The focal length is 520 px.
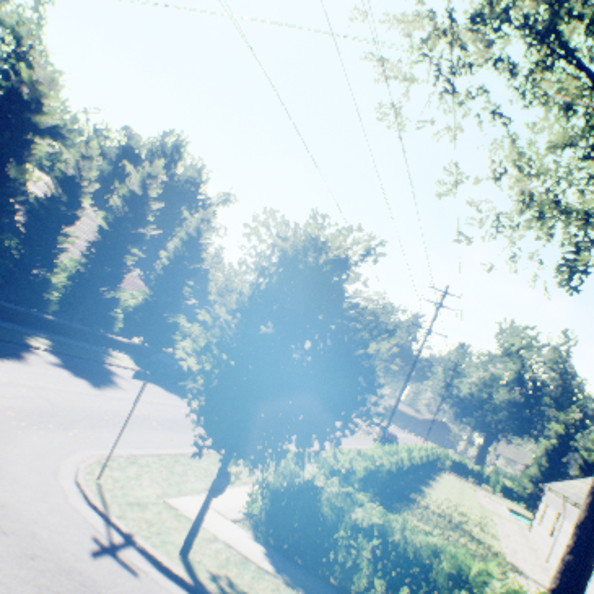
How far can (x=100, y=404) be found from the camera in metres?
16.4

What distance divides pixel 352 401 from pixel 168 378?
3940 mm

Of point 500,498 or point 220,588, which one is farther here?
point 500,498

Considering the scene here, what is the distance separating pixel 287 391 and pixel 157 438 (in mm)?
8793

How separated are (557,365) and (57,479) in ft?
261

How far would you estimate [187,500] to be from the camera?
11345 millimetres

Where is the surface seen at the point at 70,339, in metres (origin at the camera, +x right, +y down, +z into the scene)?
(-11.46, 2.16, 26.10)

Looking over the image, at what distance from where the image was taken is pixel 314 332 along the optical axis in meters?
9.57

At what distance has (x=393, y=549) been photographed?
33.3ft

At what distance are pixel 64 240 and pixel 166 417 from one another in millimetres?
12190

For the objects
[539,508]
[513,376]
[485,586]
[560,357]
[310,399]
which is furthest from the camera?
[560,357]

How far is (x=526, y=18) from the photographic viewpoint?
12.9 metres

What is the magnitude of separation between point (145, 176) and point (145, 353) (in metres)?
10.9

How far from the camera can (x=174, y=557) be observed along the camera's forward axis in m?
8.48

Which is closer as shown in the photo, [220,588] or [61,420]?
[220,588]

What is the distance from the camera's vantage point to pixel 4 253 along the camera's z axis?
71.6 ft

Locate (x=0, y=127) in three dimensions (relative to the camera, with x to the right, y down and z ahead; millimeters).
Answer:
(-12120, -6890, 21063)

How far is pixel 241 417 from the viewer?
8.95m

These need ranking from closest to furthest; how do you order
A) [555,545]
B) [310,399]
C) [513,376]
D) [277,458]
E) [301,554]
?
[277,458]
[310,399]
[301,554]
[555,545]
[513,376]

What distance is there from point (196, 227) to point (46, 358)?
57.1 feet

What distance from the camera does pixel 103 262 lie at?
28.6 metres

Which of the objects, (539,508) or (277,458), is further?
(539,508)

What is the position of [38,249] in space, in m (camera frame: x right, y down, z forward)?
(-12.43, -2.24, 24.73)
